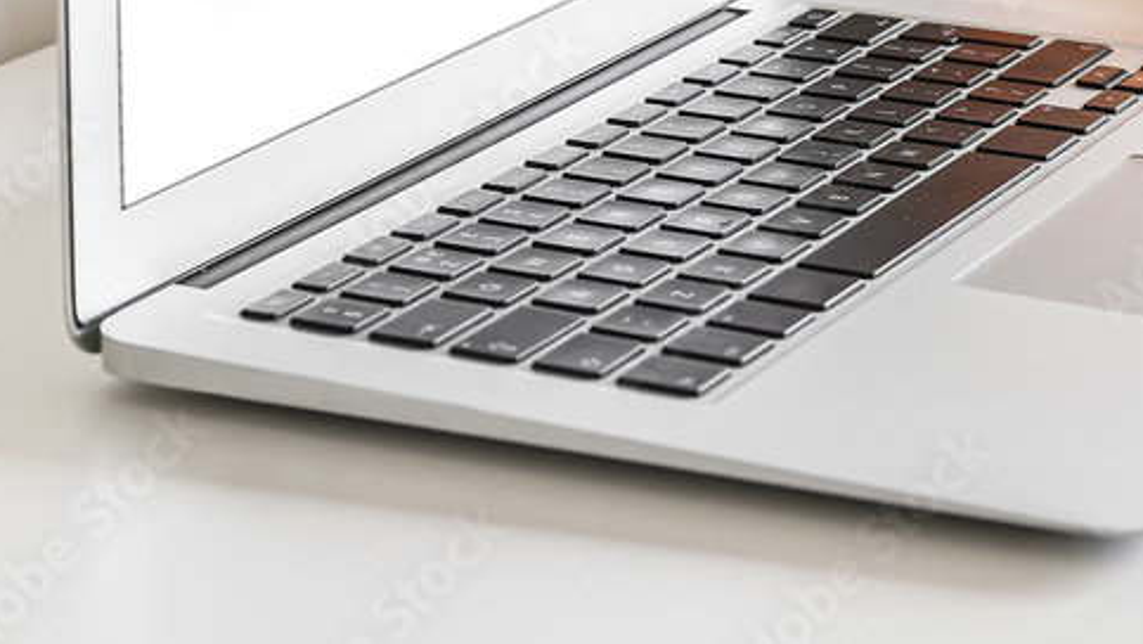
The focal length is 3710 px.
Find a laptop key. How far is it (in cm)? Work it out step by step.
Position in the image: (917, 214)
Endpoints: (805, 268), (1021, 157)
Size in the image = √((1021 − 805)² + (268 − 157)²) = 243 px
Real size ≈ 5.0 cm
Depth = focal length × real size ÷ size in the image = 3710 × 5.0 ÷ 243 = 76.3 cm
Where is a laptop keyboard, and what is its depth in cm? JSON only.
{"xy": [725, 200], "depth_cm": 77.9}
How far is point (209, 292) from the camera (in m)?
0.739
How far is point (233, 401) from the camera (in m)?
0.722
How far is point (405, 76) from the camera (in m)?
0.809
